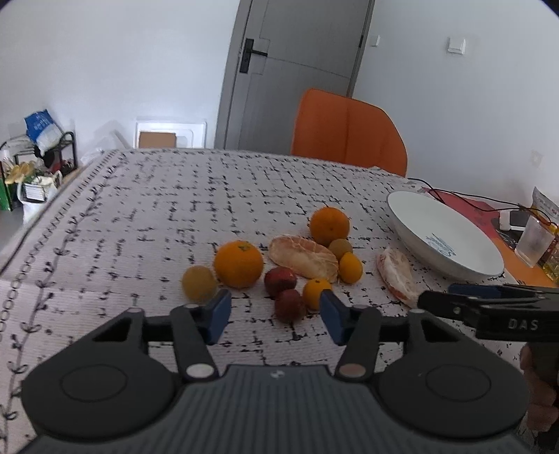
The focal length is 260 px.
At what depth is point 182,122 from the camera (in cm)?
148.7

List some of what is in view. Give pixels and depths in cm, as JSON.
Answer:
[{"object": "checked tablecloth", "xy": [175, 203], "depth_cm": 28.8}]

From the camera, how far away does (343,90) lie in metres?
1.61

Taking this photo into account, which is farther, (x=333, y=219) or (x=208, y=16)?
(x=208, y=16)

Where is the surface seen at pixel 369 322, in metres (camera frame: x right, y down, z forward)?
(0.033, 0.032, 0.086)

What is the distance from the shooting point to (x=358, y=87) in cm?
155.1

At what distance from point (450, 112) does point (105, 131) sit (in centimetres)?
198.4

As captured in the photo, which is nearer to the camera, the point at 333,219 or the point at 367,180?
the point at 333,219

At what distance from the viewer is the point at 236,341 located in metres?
0.17

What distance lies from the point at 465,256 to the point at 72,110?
205.0cm

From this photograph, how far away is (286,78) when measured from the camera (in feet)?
4.85

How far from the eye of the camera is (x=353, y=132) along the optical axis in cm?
82.9

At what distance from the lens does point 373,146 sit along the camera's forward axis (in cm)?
85.2

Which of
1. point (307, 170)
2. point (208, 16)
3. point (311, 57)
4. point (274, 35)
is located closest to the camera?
point (307, 170)

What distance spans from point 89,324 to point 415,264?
0.34 m

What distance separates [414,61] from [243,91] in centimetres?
105.4

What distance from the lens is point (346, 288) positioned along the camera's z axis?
0.23 meters

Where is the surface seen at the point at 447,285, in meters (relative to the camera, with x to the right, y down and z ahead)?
(0.206, 0.063, 0.263)
